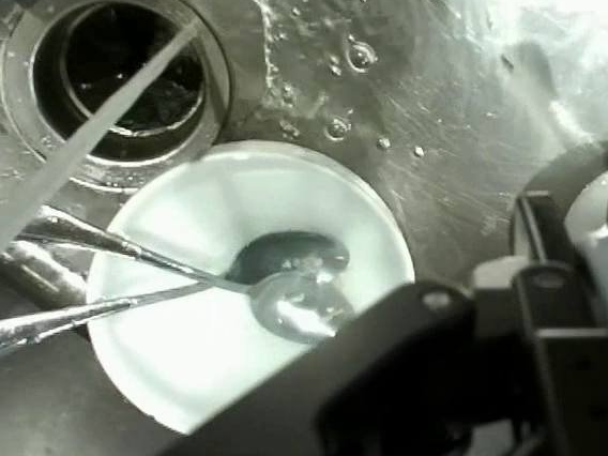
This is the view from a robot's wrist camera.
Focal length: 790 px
### In terms of depth, which comes first from the camera: the white bowl at pixel (187,376) or the stream at pixel (28,201)? Reply in plain English.
That would be the stream.

### Which one is less deep in the scene, the spot at pixel (64,168) or the spot at pixel (365,134)? Reply in plain English.
Closer: the spot at pixel (64,168)

### Estimate the camera's range to the spot at pixel (238,19). Reply in plain English.
Somewhere near 424 mm.

### What's the camera's distance to the spot at pixel (232,454)? Reply in plain English.
About 94 mm from the camera.

### Depth estimate for the spot at pixel (358,331), please. Reply in plain English.
115 mm or so.

### camera to the spot at pixel (356,299) distance pls
Reply in plain English.
439 mm or so.

### Depth estimate for the spot at pixel (295,373), please. Reply in plain English.
Its depth is about 107 mm.

